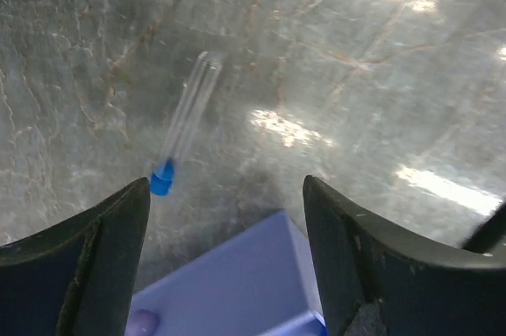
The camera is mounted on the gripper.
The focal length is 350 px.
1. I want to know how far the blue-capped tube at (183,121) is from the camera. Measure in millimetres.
Its depth is about 192 mm.
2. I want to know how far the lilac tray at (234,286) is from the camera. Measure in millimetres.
Its depth is about 196 mm.
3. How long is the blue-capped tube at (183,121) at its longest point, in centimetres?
Around 8.7 cm long.
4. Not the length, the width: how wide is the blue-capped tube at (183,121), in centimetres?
That'd be about 1.4 cm.
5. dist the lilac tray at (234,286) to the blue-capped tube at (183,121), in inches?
I get 3.9 in.
